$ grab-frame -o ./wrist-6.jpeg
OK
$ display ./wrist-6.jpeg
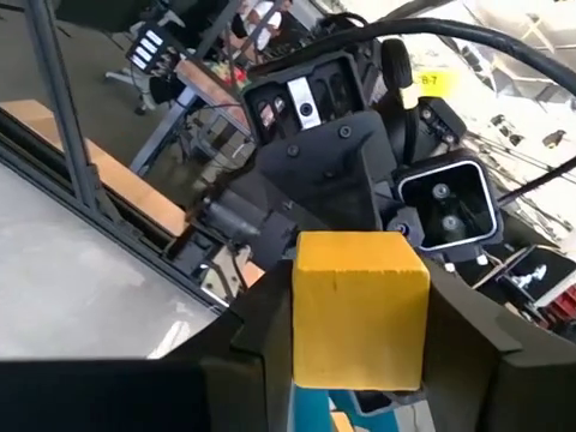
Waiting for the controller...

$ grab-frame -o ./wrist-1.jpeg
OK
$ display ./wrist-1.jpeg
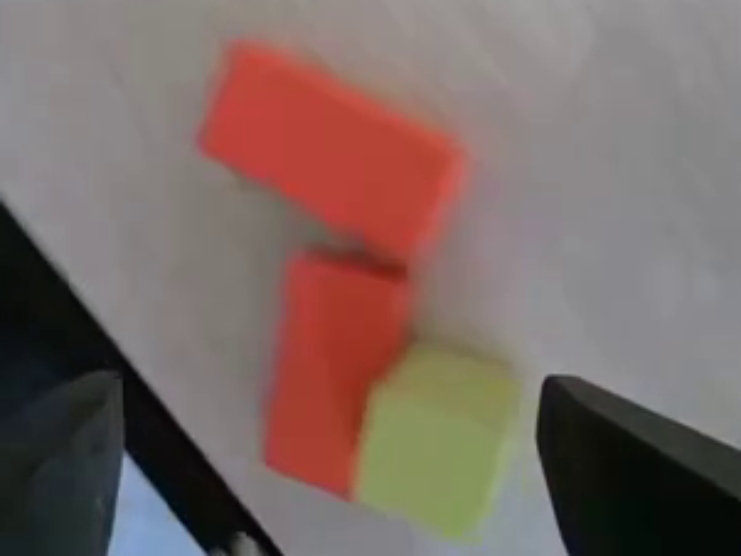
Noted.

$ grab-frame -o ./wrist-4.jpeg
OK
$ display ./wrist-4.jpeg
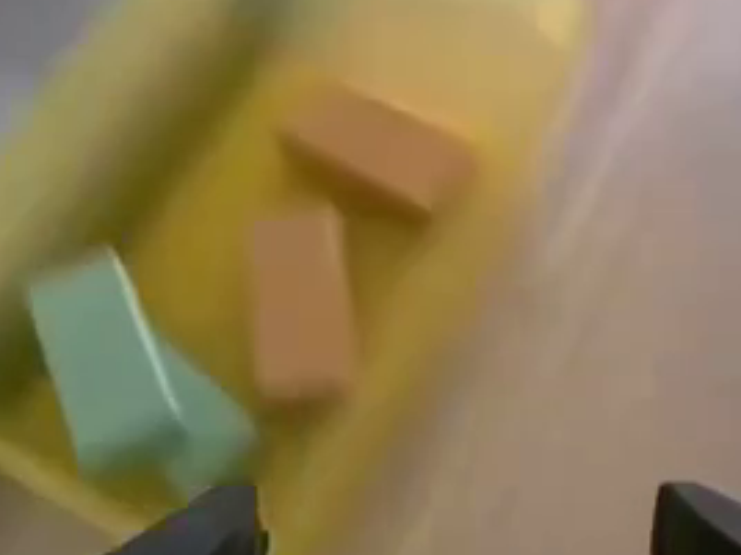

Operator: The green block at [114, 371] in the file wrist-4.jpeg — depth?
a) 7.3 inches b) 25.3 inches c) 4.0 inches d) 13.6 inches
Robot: a
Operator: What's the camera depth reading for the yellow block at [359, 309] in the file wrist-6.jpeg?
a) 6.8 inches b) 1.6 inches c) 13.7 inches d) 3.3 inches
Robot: d
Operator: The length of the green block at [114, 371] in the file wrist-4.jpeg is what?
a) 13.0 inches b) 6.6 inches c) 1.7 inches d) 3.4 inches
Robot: c
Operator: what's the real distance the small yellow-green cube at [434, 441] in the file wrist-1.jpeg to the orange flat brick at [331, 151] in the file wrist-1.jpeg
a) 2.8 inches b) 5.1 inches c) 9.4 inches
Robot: a
